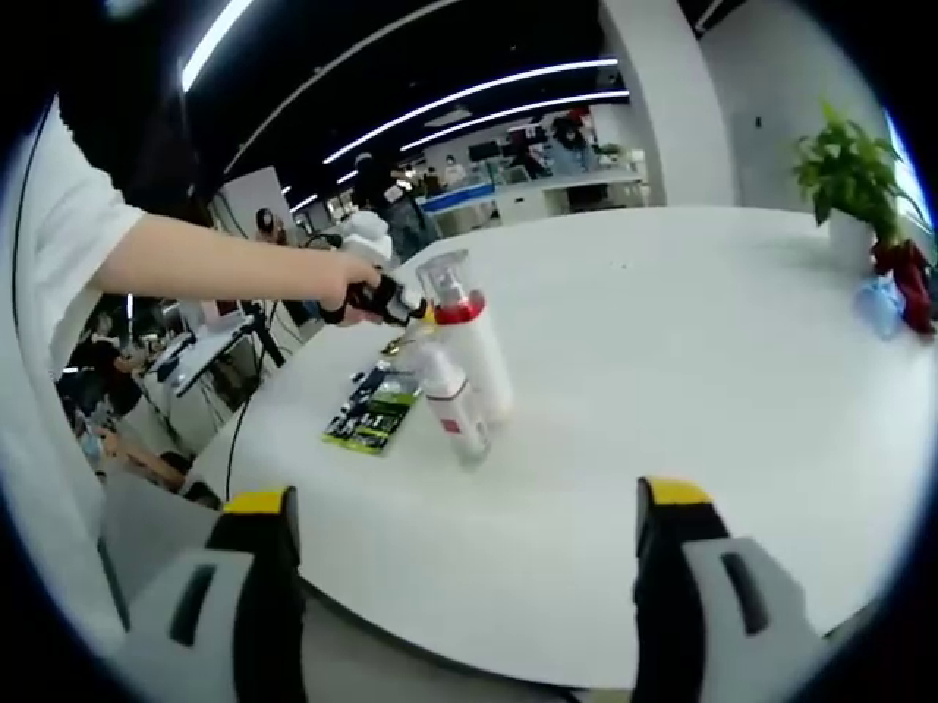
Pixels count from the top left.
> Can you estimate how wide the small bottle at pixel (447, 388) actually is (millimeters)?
35mm
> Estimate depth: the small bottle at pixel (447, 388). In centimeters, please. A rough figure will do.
22cm
